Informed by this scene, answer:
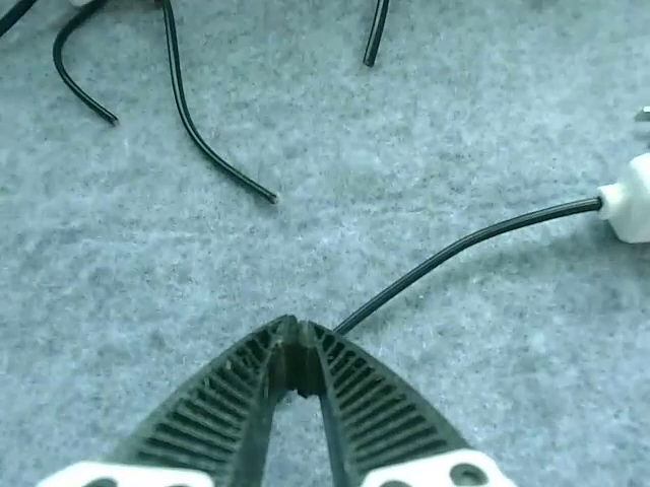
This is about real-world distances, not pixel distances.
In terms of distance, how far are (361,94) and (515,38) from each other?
0.073 m

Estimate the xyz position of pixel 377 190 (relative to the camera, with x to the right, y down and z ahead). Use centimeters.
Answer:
(1.5, -2.1, 17.6)

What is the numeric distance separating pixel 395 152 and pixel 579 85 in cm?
8.1

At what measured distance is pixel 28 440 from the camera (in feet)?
0.491

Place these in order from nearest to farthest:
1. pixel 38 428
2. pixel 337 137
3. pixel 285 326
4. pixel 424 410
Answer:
1. pixel 424 410
2. pixel 285 326
3. pixel 38 428
4. pixel 337 137

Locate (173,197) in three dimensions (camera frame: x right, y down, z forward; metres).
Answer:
(-0.066, -0.019, 0.184)

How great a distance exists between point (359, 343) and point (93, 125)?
15.3 centimetres

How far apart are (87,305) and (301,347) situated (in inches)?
3.91

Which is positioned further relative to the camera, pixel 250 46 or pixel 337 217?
pixel 250 46

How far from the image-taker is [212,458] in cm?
7.8

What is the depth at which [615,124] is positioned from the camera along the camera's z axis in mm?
178

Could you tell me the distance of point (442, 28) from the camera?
20.7cm

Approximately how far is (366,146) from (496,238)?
0.062 m

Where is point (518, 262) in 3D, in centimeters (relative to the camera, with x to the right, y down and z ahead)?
(6.2, 0.6, 15.8)

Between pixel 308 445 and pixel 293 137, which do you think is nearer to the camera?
pixel 308 445

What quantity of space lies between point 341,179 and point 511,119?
0.236ft

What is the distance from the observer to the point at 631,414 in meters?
0.135

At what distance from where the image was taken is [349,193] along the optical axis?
17.6 cm

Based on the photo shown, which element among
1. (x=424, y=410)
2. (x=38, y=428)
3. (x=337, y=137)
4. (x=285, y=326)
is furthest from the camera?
(x=337, y=137)

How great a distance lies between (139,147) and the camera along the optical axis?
0.196m

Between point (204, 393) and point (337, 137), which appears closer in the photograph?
point (204, 393)

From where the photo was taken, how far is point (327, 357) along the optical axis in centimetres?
10.6

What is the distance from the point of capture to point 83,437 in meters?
0.148
